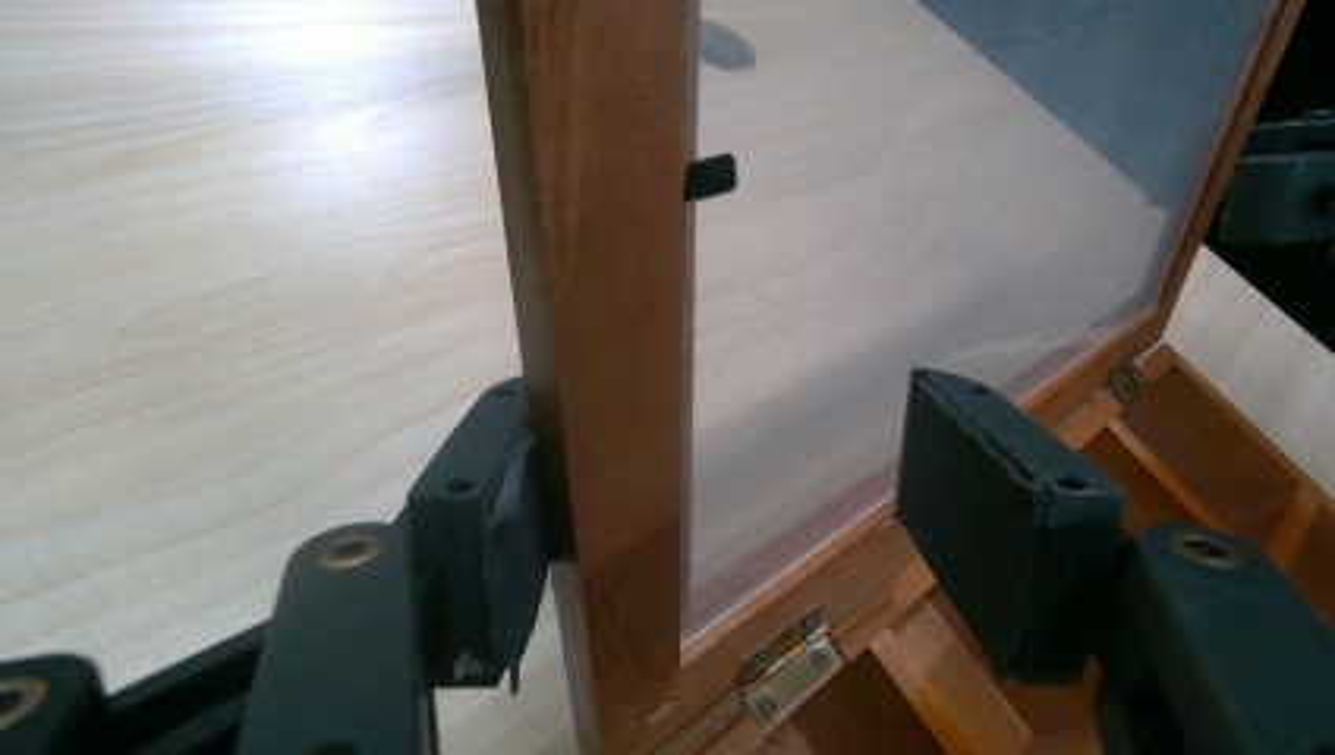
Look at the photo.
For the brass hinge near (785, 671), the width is 0.012 m.
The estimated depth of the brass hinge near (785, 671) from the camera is 0.122 m.
